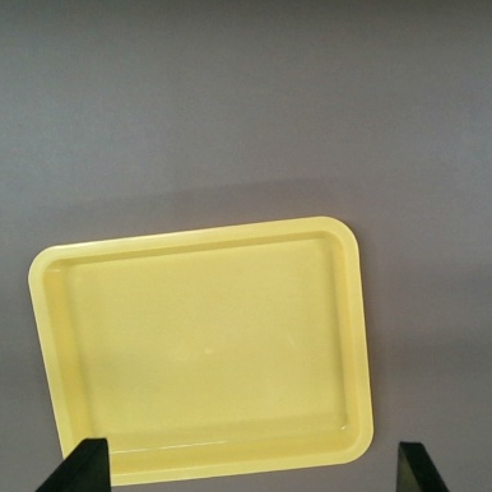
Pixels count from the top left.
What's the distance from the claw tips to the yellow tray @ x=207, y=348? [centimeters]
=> 37.8 cm
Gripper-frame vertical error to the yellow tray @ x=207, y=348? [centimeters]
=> down 6.4 cm
